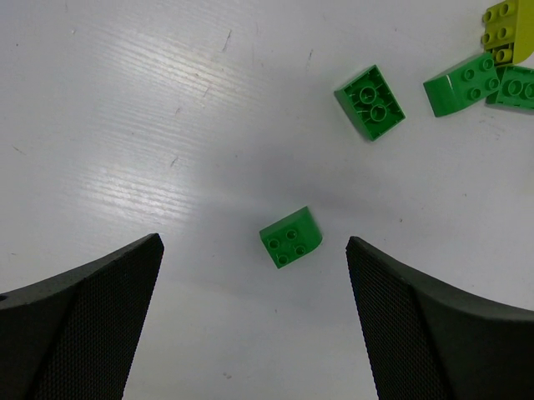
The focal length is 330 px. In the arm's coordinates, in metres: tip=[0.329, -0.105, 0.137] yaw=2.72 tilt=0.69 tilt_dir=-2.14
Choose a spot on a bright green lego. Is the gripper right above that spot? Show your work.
Bright green lego: pixel (295, 235)
Spot straight below the gripper: (242, 193)
Gap right in the image ≈ 0.042 m
Gap up in the image ≈ -0.033 m
Image right, in the arm's axes = (cos(yaw), sin(yaw)) = (cos(2.72), sin(2.72)) = (-0.912, 0.409)
Image up, in the arm's axes = (-sin(yaw), cos(yaw)) = (-0.409, -0.912)
Move = gap right × image right + gap up × image up = 0.042 × (-0.912, 0.409) + (-0.033) × (-0.409, -0.912) = (-0.025, 0.047) m
New position = tip + move = (0.329, -0.105) + (-0.025, 0.047) = (0.304, -0.058) m
Distance to move = √((-0.025)² + 0.047²) = 0.053 m
Lined up (within 0.02 m)? 0.053 ≥ 0.02, so no
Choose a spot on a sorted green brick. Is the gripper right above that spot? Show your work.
Sorted green brick: pixel (368, 102)
Spot straight below the gripper: (242, 193)
Gap right in the image ≈ 0.095 m
Gap up in the image ≈ 0.073 m
Image right, in the arm's axes = (cos(yaw), sin(yaw)) = (cos(2.72), sin(2.72)) = (-0.912, 0.409)
Image up, in the arm's axes = (-sin(yaw), cos(yaw)) = (-0.409, -0.912)
Move = gap right × image right + gap up × image up = 0.095 × (-0.912, 0.409) + 0.073 × (-0.409, -0.912) = (-0.116, -0.028) m
New position = tip + move = (0.329, -0.105) + (-0.116, -0.028) = (0.213, -0.133) m
Distance to move = √((-0.116)² + (-0.028)²) = 0.119 m
Lined up (within 0.02 m)? 0.119 ≥ 0.02, so no
